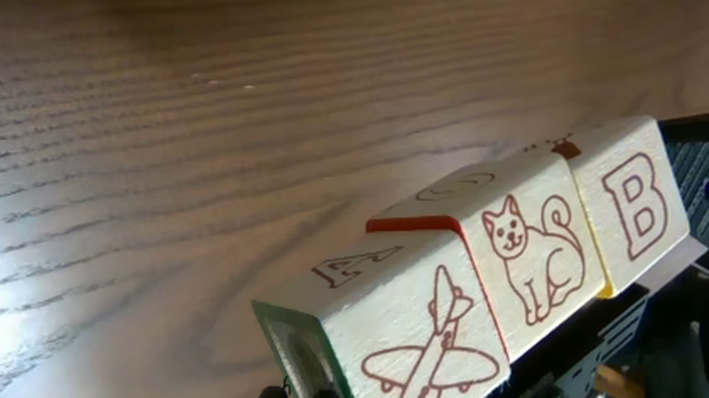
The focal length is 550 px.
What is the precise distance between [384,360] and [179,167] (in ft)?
0.36

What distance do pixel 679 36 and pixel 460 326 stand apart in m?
0.40

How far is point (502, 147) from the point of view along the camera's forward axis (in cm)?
30.0

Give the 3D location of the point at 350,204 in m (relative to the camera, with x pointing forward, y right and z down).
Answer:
(0.233, -0.002, 0.003)

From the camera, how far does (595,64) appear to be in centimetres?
33.5

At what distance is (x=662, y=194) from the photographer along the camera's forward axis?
0.405 ft

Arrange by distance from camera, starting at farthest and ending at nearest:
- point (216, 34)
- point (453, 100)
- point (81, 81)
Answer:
point (453, 100), point (216, 34), point (81, 81)

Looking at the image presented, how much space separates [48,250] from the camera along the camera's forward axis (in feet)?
0.49

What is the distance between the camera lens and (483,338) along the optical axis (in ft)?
0.32

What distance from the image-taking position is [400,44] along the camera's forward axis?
0.22m

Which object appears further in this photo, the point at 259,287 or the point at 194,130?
the point at 259,287

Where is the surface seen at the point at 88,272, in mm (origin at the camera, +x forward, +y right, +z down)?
(160, -81, 22)

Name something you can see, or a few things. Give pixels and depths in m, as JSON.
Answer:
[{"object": "plane", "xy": [434, 360], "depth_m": 0.090}, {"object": "cat", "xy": [534, 262], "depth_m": 0.103}]

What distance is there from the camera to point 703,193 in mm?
129

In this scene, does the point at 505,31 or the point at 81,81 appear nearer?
the point at 81,81

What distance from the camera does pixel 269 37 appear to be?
17.5 cm

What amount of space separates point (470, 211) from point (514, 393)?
347mm
